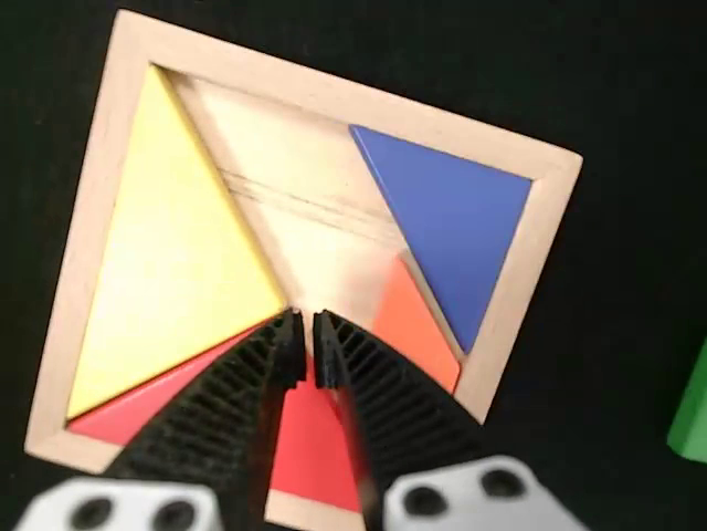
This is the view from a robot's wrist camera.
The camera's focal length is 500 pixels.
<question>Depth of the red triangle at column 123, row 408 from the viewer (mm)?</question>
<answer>138 millimeters.</answer>
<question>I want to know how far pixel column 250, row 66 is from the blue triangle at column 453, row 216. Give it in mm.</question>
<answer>63 millimeters.</answer>
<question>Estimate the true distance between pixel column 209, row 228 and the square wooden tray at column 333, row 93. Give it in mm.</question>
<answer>46 millimeters.</answer>
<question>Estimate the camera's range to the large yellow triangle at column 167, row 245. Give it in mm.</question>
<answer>130 millimeters.</answer>
